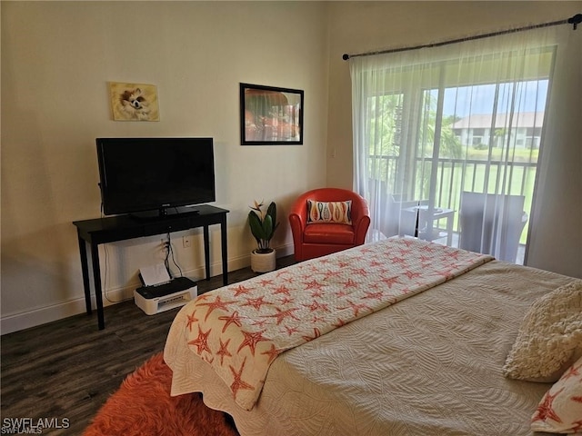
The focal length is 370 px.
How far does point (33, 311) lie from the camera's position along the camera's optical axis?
2838mm

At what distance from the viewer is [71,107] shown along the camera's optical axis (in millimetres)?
2809

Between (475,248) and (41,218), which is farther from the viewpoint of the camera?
(475,248)

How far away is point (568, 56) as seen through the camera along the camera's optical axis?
2.88m

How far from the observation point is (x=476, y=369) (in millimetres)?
1339

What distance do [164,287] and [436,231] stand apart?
270 cm

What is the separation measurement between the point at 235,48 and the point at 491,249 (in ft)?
10.2

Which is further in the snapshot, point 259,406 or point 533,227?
point 533,227

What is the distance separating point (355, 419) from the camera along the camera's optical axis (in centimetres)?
114

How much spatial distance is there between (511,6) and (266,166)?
264 cm

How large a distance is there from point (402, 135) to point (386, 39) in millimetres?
1048

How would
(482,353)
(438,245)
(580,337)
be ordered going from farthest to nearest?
(438,245) → (482,353) → (580,337)

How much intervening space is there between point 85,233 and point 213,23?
2212 mm

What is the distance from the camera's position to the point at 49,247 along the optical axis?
9.39ft

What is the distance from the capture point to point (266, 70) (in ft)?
13.0

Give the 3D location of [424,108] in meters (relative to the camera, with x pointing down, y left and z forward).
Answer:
(-1.09, -1.33, 3.73)

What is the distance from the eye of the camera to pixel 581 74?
285 centimetres

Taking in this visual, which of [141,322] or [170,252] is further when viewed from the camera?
[170,252]

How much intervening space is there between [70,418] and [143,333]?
84cm

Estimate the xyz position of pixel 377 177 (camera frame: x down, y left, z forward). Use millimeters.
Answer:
(-456, -980, 4223)

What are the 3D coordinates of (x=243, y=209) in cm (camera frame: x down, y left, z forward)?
(-9, 52, 404)

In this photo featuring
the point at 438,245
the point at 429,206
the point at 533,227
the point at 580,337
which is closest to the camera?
the point at 580,337

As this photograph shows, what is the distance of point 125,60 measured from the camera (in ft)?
9.89
